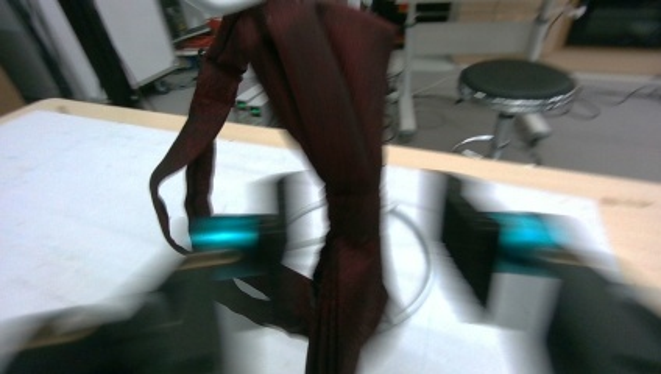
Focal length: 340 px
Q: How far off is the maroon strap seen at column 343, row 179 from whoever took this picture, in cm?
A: 10.2cm
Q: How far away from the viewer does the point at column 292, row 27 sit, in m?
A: 0.089m
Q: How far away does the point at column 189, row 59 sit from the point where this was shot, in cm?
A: 247.6cm
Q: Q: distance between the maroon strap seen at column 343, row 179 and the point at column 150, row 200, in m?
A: 0.308m
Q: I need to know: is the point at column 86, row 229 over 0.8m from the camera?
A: Nope
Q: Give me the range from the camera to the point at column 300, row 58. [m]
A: 0.090m
